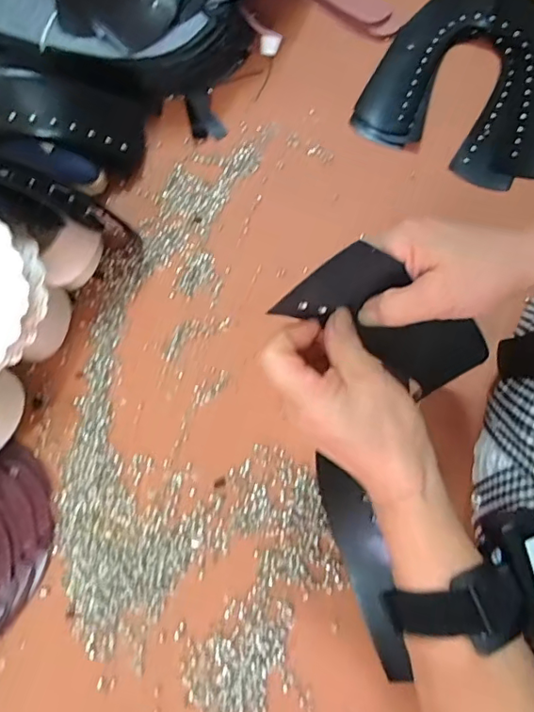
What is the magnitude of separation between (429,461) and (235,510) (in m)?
0.23

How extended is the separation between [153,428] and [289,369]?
9.50 inches

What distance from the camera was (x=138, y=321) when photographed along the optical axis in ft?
1.75

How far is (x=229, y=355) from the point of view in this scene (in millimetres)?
521

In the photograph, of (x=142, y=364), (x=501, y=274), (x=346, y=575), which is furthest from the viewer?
(x=142, y=364)

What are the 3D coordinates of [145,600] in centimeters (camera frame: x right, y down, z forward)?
(-9.4, 19.0, 48.2)

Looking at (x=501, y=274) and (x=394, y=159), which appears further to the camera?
(x=394, y=159)

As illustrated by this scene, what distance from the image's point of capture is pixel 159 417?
51.6cm

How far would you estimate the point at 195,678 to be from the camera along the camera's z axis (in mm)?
470

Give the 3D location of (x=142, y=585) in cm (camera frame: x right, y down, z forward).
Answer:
(-9.7, 17.9, 48.4)

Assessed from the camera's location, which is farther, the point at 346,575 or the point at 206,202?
the point at 206,202

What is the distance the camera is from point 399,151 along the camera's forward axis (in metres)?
0.56

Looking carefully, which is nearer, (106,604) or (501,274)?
(501,274)

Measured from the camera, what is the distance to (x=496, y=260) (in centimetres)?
29.0

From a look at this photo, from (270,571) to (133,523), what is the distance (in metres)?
0.12

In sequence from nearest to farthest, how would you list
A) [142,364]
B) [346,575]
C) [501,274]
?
1. [501,274]
2. [346,575]
3. [142,364]

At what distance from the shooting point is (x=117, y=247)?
0.55 m

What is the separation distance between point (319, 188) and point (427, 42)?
0.750 feet

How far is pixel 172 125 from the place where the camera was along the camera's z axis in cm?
58.2

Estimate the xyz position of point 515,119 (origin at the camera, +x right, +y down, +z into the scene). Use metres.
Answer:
(0.274, -0.260, 0.550)

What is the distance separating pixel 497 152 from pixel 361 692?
1.672 feet

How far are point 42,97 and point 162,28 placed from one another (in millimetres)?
130

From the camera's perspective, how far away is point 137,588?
1.586ft
